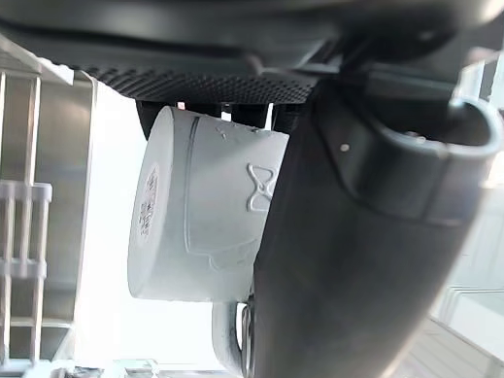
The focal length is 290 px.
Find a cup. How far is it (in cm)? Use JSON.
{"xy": [193, 202], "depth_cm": 8.2}
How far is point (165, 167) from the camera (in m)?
0.085
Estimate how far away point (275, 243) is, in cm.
6.1
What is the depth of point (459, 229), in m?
0.048
